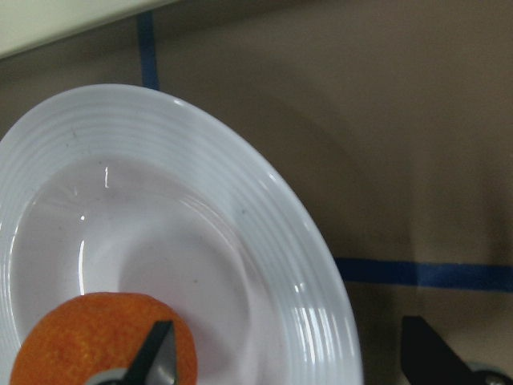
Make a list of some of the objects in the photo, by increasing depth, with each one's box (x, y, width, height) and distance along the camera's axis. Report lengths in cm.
- orange fruit: [10, 293, 187, 92]; 14.4 cm
- white object: [0, 85, 362, 300]; 17.9 cm
- white object: [0, 0, 173, 59]; 21.4 cm

